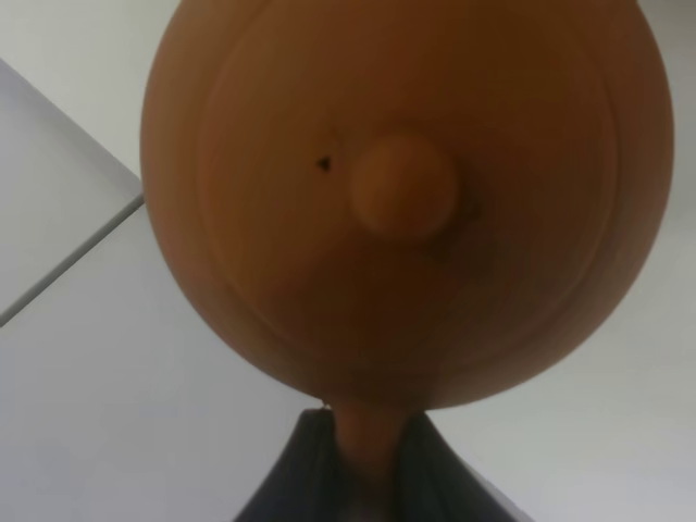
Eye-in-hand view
**Question:** From this vantage point, how far off is the point at x=566, y=390?
**Answer:** 10.6 inches.

**Question:** I'd like the distance from the camera to the point at x=673, y=467.
**Answer:** 10.6 inches.

**Question:** I'd like to know which is nearer the camera: the point at x=47, y=36 or the point at x=694, y=171.
**Answer:** The point at x=694, y=171.

**Question:** How far does the camera sit from the point at x=199, y=389?
**Answer:** 12.3 inches.

**Question:** camera to the point at x=108, y=199 distance pls
**Answer:** 11.9 inches.

**Question:** Determine the distance from the point at x=151, y=452 to the point at x=199, y=389.
**Answer:** 1.4 inches.

